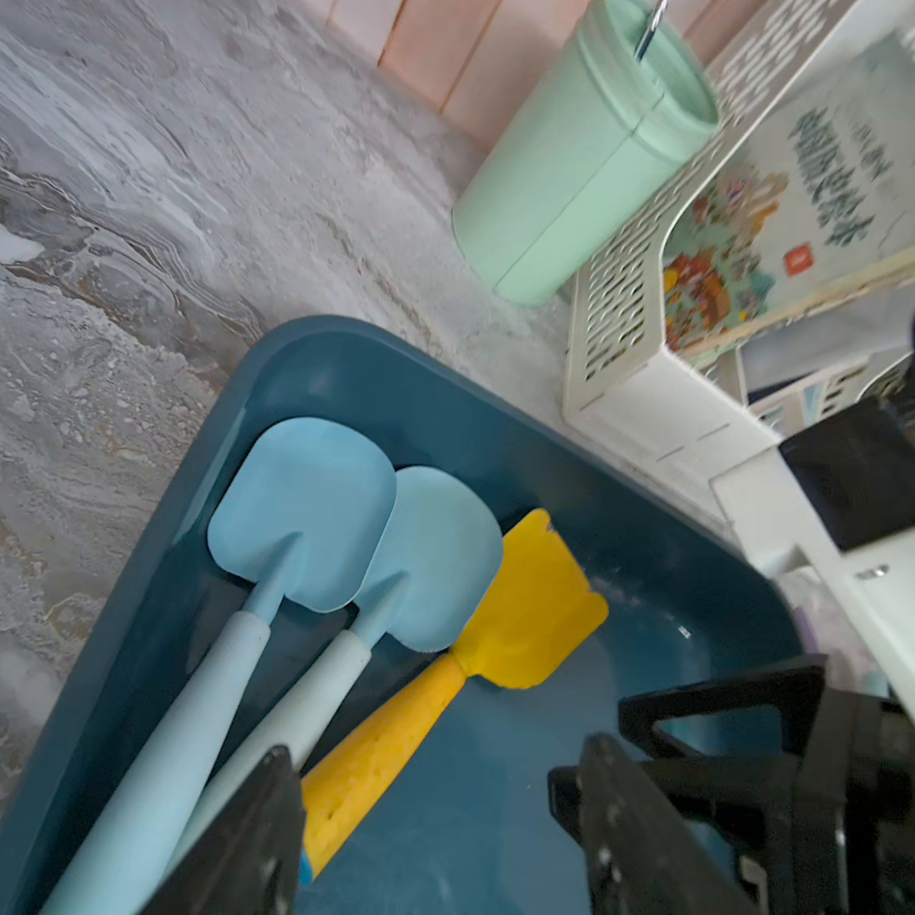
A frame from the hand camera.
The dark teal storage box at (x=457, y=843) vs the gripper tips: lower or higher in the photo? Lower.
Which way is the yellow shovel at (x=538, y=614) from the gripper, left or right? Right.
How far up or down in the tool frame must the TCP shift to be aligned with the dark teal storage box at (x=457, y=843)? 15.2 cm down.
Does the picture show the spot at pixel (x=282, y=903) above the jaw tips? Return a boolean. False.
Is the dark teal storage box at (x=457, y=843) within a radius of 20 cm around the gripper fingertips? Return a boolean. True
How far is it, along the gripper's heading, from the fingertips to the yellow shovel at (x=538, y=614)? 14.6 cm.
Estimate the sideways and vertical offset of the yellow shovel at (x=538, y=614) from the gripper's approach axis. 5.1 cm right, then 9.9 cm down.
